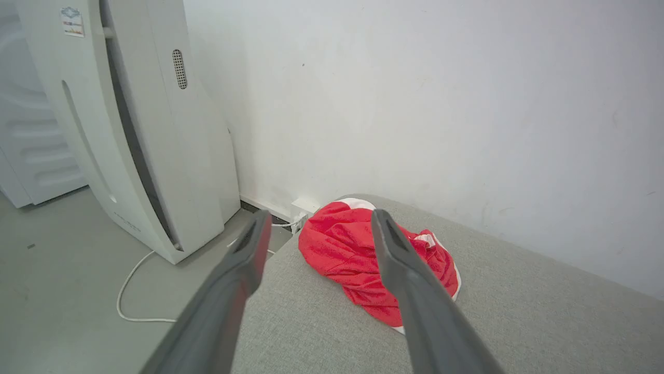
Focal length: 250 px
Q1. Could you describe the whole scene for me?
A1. A crumpled piece of red fabric with white trim lies on a grey surface against a white wall, with two dark gripper fingers reaching in from the bottom. To the left, a tall pale appliance stands on a smooth light floor with a white cable trailing nearby. Part of another white object shows at the far left edge.

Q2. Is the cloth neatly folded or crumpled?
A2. Crumpled

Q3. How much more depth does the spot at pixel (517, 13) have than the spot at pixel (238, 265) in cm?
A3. 33.9 cm

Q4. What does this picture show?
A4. It shows a robot gripper's view of a rumpled red and white cloth on a grey surface beside a white wall, with a tall pale appliance to the left.

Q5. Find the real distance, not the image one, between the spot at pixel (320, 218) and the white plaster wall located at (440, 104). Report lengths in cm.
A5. 36.6 cm

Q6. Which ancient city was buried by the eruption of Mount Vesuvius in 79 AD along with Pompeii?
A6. Herculaneum

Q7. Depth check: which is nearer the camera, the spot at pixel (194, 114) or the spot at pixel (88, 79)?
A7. The spot at pixel (88, 79)

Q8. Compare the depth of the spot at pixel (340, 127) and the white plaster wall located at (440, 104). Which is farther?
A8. The spot at pixel (340, 127)

